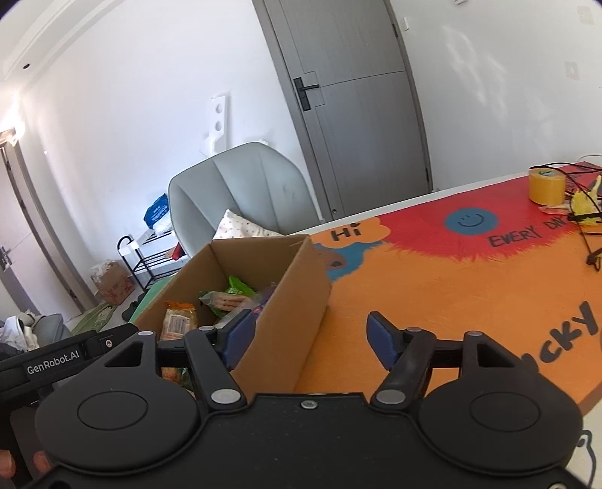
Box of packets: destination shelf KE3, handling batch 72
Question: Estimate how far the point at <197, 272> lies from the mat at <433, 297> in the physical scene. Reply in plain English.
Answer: I'd say 29.4 cm.

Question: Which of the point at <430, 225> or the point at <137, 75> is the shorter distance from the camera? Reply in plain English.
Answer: Looks like the point at <430, 225>.

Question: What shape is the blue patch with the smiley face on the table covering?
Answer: Roughly round

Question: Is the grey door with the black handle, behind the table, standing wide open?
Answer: No, it's closed.

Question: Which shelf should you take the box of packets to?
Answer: The box of packets should go to shelf KE3.

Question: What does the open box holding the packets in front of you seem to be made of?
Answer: It seems to be made of cardboard.

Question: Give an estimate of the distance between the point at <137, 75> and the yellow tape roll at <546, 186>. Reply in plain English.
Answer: ~228.7 cm

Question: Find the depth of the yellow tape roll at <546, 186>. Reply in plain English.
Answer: Maybe 35.0 cm.

